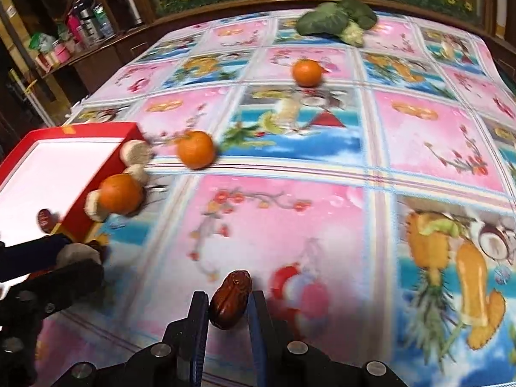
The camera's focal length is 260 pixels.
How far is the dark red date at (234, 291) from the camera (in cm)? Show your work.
Actual span ≈ 3.3 cm
Opposite edges: (217, 327), (245, 270)
Apparent span = √((245 - 217)² + (327 - 270)²) = 64 px
Depth = focal length × actual span / apparent span = 260 × 3.3 / 64 = 13.4 cm
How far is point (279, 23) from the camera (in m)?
0.392
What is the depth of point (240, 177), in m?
0.194
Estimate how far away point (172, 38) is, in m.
0.502
